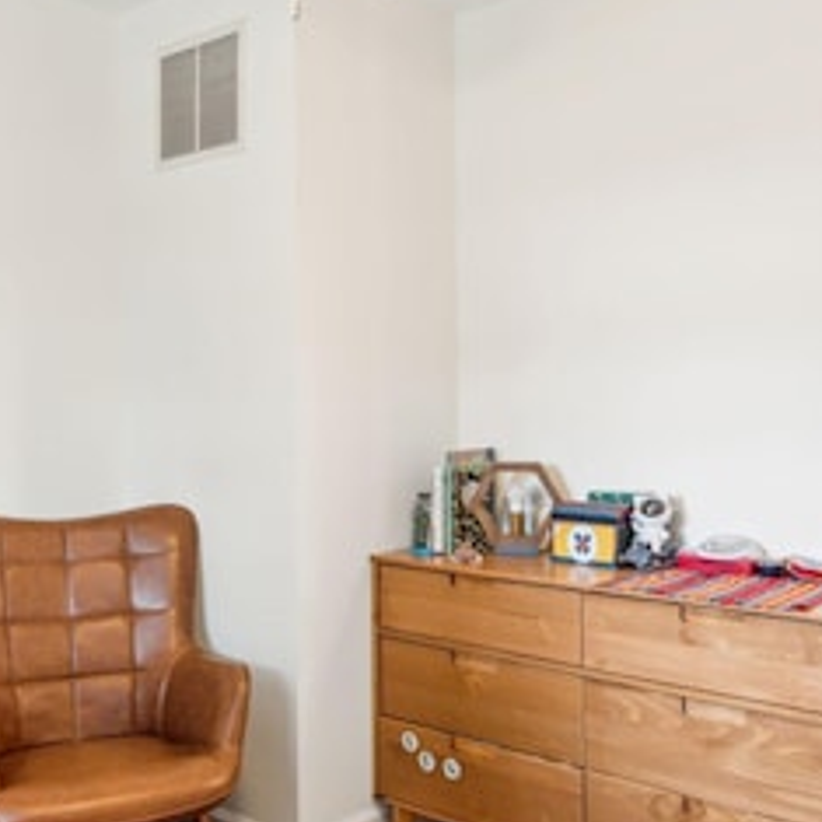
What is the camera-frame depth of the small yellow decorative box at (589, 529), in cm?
279.3
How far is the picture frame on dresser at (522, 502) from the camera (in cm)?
305.3
